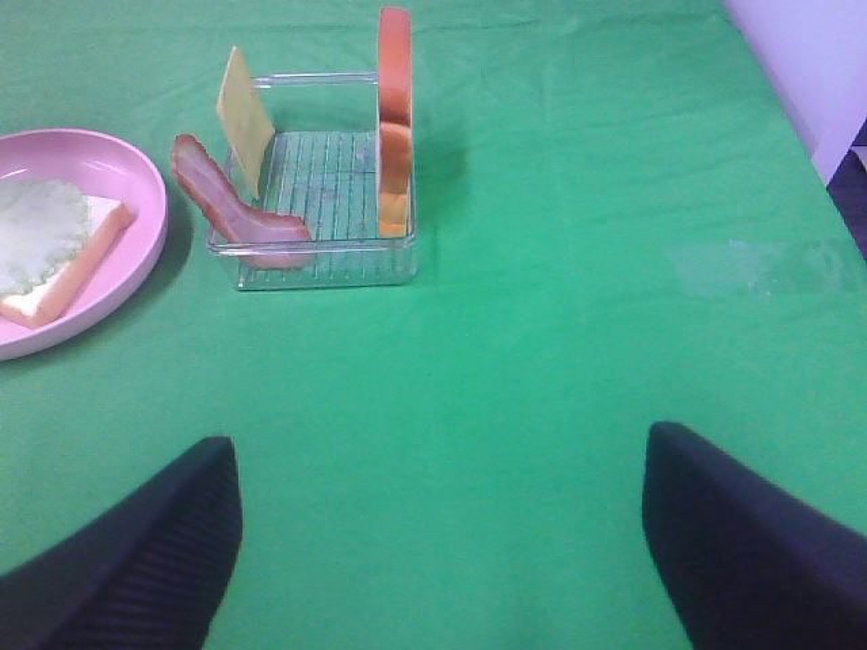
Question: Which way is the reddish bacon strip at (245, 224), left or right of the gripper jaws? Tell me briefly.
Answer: Left, as far as I can tell.

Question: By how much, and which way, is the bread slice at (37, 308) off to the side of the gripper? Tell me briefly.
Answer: Best guess: 23.9 centimeters to the left.

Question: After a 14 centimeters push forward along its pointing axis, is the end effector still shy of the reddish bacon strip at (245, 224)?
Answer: yes

